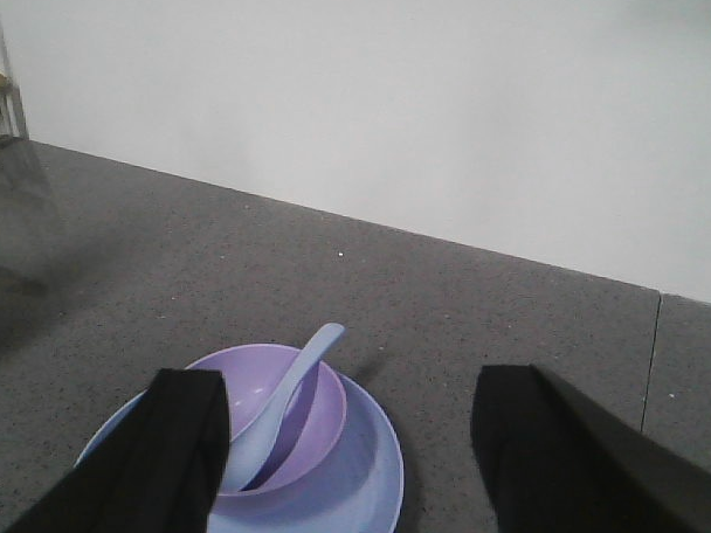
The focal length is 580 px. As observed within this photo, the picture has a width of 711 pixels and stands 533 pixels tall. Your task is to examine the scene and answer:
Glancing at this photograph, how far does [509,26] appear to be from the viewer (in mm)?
557

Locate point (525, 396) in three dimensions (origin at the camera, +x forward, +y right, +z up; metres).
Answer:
(0.099, 0.029, -0.022)

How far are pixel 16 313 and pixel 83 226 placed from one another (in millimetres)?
182

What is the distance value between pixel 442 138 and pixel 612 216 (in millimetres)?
195

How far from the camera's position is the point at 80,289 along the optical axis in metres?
0.63

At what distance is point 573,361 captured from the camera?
20.78 inches

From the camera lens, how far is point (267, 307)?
596mm

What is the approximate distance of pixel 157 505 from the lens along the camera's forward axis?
73mm

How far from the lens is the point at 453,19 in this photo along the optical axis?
57.7 centimetres

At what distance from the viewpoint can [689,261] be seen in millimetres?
589

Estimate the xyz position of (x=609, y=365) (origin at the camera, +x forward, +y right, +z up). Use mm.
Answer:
(523, 226, -88)

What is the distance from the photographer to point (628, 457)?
0.252 feet

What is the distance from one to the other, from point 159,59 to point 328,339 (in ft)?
1.75

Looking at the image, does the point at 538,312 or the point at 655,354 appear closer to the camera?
the point at 655,354

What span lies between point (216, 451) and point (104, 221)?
72.4 centimetres

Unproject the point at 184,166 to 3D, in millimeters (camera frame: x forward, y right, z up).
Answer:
(858, -255, 149)

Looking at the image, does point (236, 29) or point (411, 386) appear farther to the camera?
point (236, 29)

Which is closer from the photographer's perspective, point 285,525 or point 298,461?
point 285,525

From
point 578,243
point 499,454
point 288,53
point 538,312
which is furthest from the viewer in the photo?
point 288,53

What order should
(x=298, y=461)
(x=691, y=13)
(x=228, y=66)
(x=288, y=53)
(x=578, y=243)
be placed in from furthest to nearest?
(x=228, y=66) → (x=288, y=53) → (x=578, y=243) → (x=691, y=13) → (x=298, y=461)

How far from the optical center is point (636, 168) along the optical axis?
1.859 ft

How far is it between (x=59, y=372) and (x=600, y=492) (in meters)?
0.53

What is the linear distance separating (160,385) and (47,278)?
0.62 meters
